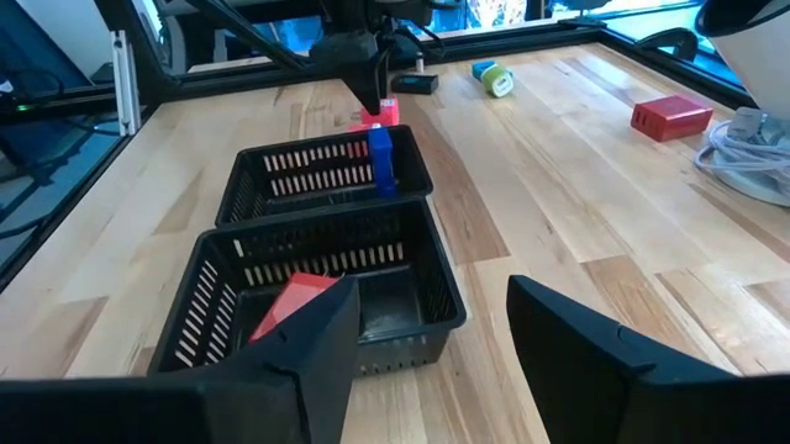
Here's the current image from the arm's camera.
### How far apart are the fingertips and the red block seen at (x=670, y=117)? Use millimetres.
396 millimetres

